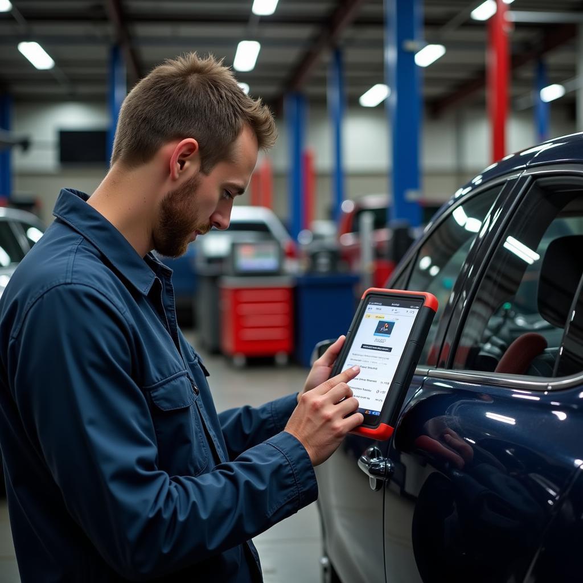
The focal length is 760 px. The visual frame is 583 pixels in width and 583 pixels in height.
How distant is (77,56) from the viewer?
728 inches

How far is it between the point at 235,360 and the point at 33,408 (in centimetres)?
762

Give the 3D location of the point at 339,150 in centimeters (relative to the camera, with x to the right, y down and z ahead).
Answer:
(103, -306, 1653)

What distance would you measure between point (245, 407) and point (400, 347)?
0.49 metres

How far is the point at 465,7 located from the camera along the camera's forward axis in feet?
48.8

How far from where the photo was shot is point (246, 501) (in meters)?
1.22

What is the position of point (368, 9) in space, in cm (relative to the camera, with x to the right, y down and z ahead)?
(150, -547, 1477)

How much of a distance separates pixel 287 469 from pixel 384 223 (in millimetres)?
9731

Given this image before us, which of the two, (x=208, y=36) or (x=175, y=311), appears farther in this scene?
(x=208, y=36)

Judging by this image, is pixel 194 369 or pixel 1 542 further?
pixel 1 542

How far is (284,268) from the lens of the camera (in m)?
8.89

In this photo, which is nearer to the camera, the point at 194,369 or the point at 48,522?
the point at 48,522

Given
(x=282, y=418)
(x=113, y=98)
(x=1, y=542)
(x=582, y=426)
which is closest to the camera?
(x=582, y=426)

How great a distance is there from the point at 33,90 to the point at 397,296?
23042 millimetres

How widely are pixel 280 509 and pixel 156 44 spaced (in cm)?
1692

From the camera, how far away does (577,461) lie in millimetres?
1088

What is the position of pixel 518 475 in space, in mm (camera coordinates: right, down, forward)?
(357, 289, 1196)

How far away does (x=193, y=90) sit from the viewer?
52.4 inches

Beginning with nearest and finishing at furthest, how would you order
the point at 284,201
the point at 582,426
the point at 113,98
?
the point at 582,426
the point at 113,98
the point at 284,201

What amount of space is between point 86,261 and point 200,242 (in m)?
10.4

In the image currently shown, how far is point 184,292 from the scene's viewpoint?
38.6 feet

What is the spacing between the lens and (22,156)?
23500mm

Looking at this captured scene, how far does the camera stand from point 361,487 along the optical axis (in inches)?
73.9
